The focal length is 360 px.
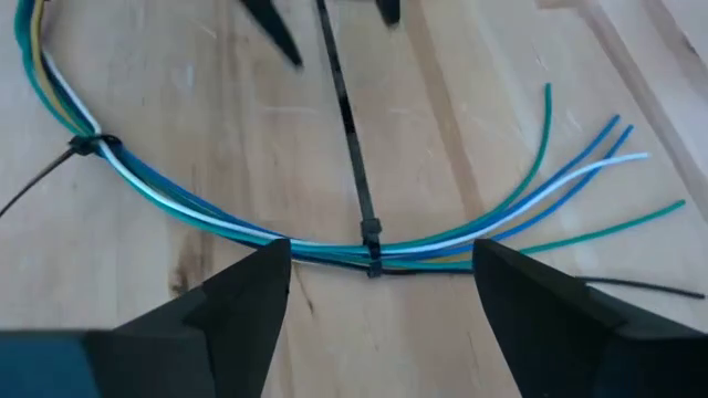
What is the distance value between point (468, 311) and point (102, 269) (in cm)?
15.2

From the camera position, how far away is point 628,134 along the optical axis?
0.620 ft

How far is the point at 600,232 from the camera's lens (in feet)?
0.545

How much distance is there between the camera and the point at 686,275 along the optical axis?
0.162m

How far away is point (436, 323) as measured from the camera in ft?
0.480

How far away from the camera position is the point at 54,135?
163mm

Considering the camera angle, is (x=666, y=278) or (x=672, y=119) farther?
(x=672, y=119)

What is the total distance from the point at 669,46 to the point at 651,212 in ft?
0.384

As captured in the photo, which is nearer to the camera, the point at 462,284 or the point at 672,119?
the point at 462,284

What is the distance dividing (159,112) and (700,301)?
0.866 ft

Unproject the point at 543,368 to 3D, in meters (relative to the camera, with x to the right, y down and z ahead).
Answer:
(0.041, 0.036, 0.075)

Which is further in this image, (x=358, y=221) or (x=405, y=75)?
(x=405, y=75)

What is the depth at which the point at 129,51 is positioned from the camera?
0.184 metres

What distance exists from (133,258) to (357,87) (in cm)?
13.1

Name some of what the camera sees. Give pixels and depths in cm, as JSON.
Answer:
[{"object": "thin black plastic ziptie", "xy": [353, 144], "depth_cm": 17.5}]

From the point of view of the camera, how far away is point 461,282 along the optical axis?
0.504ft

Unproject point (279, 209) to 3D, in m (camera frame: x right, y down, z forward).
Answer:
(-0.032, 0.005, 0.160)

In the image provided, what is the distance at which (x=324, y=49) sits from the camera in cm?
19.5
